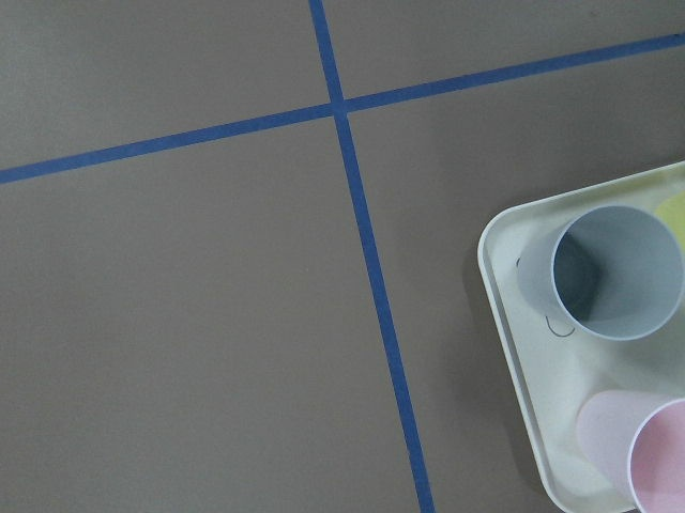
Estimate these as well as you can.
the grey cup near (609, 271) distance from lens:
346 mm
measured depth of the point at (338, 414):
356 mm
3D distance between the grey cup near (609, 271) and the point at (629, 189):
71 mm
the point at (59, 410) camera depth:
353 mm
the point at (323, 221) z-depth:
368 mm
